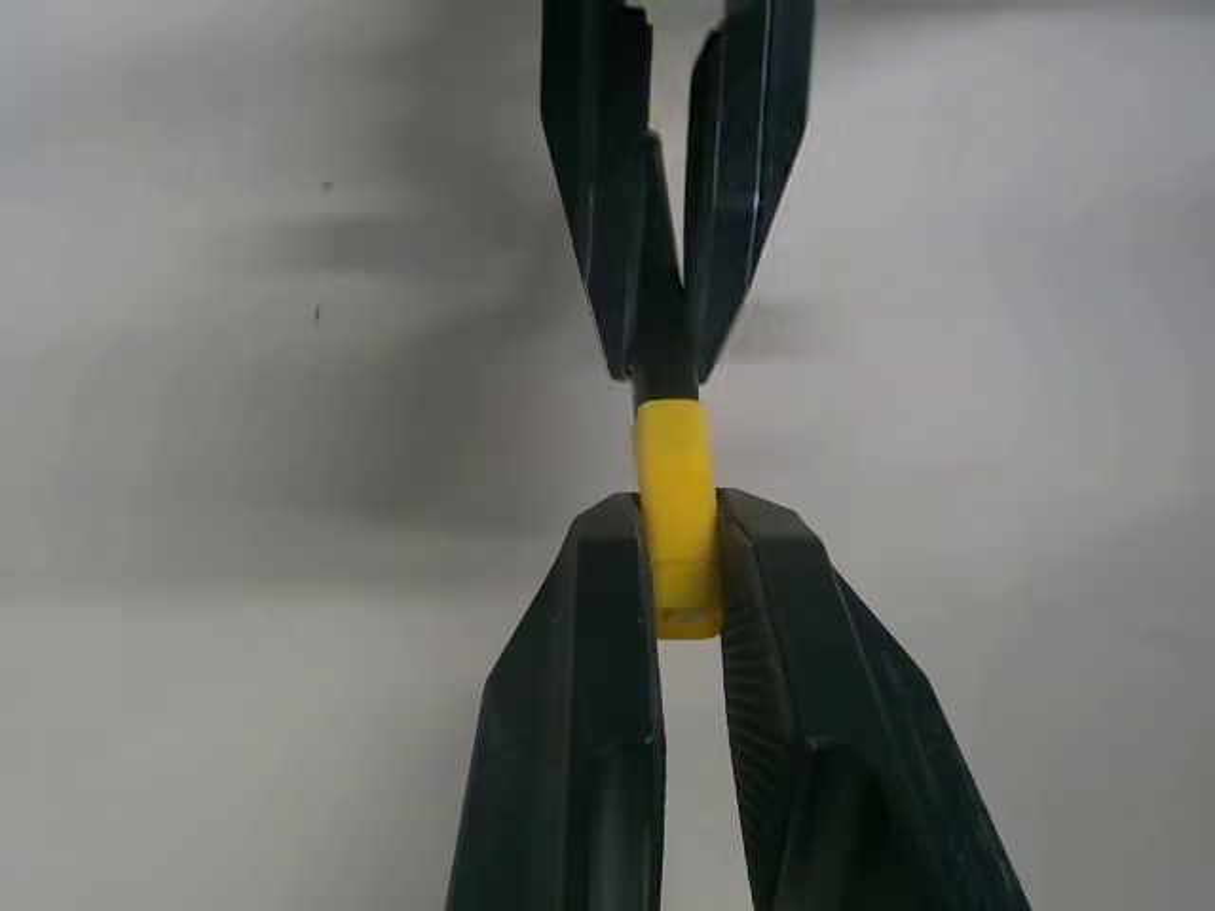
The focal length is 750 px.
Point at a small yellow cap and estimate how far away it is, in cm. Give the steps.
Location: (676, 465)
Endpoints: (670, 398), (688, 639)
Apparent size = sqrt((688 - 670)^2 + (639 - 398)^2) = 242 px
Real size ≈ 3.2 cm
Distance from the camera = focal length * real size / apparent size = 750 * 3.2 / 242 = 9.9 cm
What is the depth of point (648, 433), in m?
0.099
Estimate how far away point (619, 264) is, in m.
0.110
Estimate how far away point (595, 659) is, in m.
0.065
